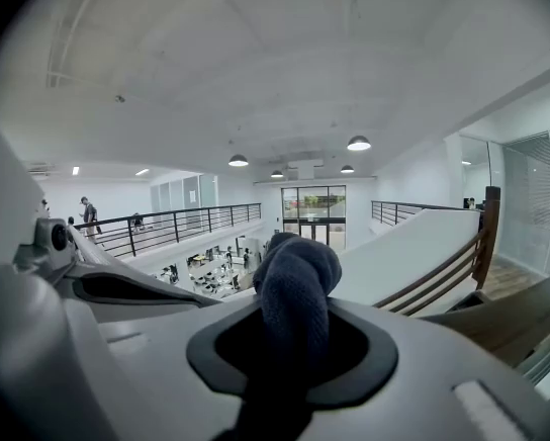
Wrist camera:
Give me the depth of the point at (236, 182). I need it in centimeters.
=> 657.5cm
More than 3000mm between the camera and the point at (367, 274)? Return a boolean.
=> false
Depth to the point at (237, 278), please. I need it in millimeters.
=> 6491mm
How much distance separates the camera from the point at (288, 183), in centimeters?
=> 754.7cm
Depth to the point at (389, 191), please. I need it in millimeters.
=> 4359mm
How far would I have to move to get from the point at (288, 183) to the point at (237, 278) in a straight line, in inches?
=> 200.7in
